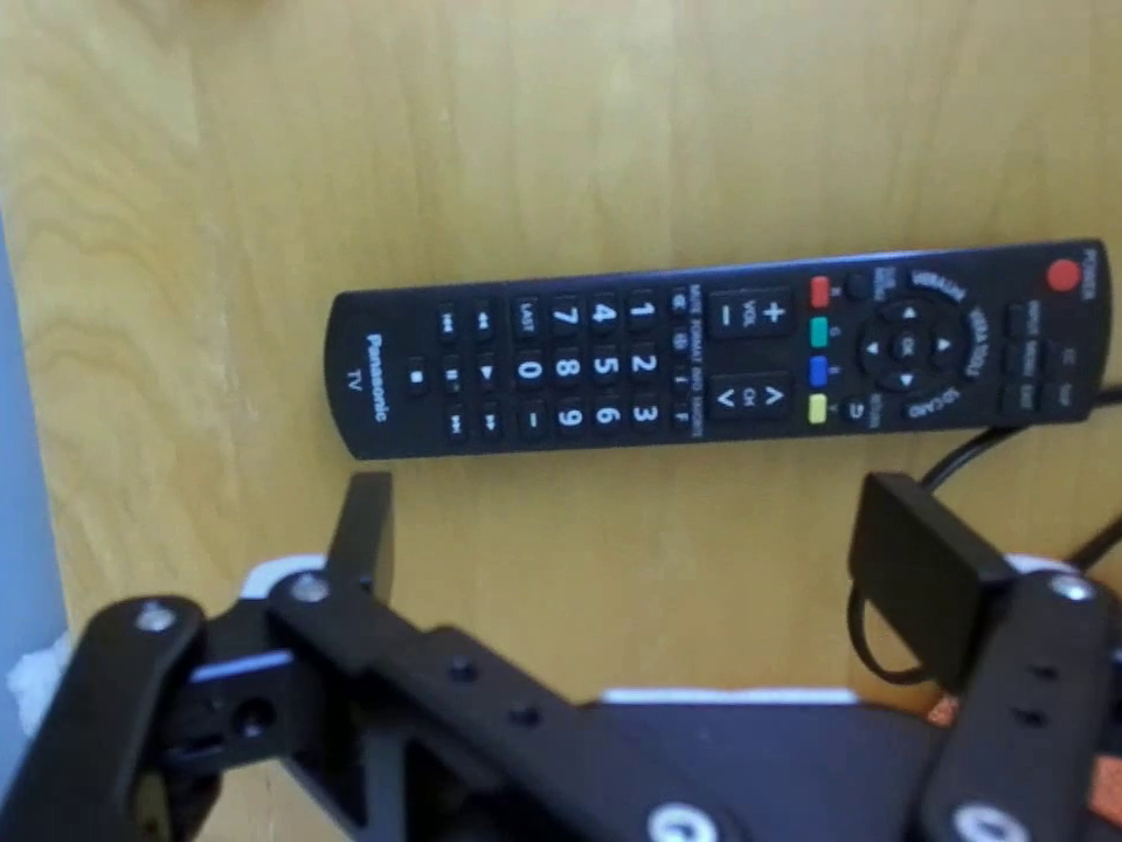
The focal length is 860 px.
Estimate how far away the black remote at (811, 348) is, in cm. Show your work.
True size ≈ 22.0 cm
Edges: (326, 382), (1109, 328)
Apparent size = √((1109 - 326)² + (382 - 328)²) = 785 px
Distance from the camera = focal length × true size / apparent size = 860 × 22.0 / 785 = 24.1 cm
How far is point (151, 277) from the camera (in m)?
0.27
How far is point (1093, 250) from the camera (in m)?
0.23
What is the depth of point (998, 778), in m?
0.07
